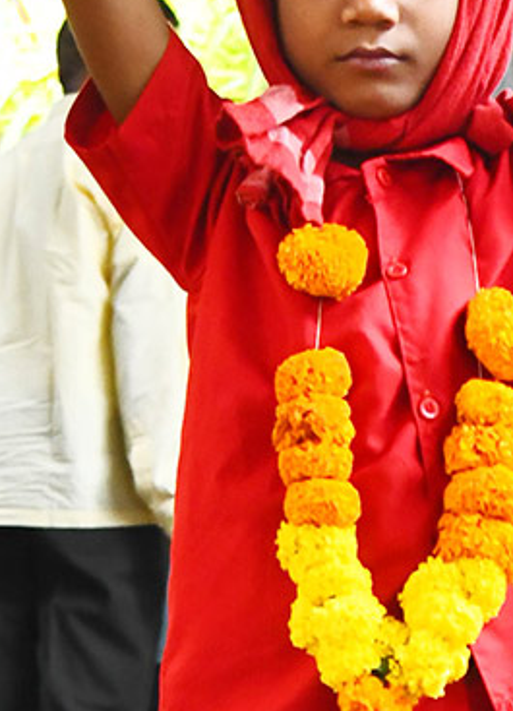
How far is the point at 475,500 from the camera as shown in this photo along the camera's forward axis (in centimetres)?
469

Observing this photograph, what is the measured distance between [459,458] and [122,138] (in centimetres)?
71

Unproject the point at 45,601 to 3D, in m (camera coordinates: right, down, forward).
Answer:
(-0.47, 0.54, 10.14)

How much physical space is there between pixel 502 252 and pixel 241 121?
0.34 meters

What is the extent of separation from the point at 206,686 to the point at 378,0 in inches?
31.5

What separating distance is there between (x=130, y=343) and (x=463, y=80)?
15.9 feet

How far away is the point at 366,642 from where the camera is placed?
4557 millimetres

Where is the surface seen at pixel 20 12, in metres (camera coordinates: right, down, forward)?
(-0.96, -1.39, 18.57)

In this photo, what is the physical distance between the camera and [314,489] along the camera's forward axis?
15.5 feet

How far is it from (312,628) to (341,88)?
799 millimetres

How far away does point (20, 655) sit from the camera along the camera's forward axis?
10.2 m

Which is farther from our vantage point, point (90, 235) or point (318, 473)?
point (90, 235)

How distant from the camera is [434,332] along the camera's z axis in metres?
4.94

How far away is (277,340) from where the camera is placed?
16.5 ft

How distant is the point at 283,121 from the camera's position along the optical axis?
504 centimetres

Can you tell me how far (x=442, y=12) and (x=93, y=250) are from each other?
5035 millimetres

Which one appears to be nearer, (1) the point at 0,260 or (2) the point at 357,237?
(2) the point at 357,237

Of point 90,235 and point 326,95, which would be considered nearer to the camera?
point 326,95

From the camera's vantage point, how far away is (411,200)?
513 centimetres

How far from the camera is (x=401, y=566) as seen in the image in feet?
15.8

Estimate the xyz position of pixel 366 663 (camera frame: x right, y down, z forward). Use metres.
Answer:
(0.11, 0.31, 4.55)
